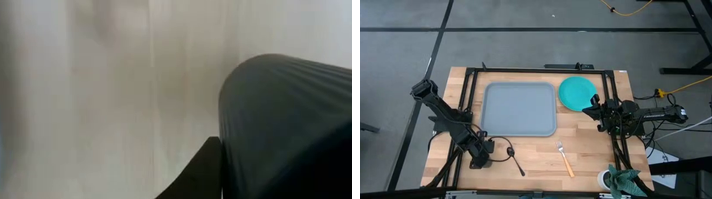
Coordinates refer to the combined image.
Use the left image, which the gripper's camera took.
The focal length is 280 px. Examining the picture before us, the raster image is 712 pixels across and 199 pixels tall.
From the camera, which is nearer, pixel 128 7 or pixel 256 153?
pixel 256 153

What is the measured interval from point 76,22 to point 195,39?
7.1cm

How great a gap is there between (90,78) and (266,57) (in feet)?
0.368

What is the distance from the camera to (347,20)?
0.183 metres

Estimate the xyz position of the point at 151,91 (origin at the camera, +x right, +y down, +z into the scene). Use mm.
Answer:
(-15, -5, 179)

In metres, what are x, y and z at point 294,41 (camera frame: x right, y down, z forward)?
(0.079, -0.039, 0.182)

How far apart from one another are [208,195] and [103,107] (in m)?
0.126

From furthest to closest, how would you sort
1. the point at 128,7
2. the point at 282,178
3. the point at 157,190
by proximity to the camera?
the point at 157,190 → the point at 128,7 → the point at 282,178

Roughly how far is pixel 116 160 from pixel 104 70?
0.193ft

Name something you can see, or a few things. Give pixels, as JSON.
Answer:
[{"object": "dark ribbed cup", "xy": [329, 133]}]

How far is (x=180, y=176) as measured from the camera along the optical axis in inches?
2.85

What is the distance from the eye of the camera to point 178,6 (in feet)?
0.559

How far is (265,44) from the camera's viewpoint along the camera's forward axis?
181mm

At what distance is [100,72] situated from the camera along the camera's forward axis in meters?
0.173

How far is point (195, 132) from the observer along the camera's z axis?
7.38 inches

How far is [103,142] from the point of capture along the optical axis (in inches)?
7.16

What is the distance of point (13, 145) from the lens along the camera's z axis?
17.6cm

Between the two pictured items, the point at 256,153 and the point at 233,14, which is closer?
the point at 256,153
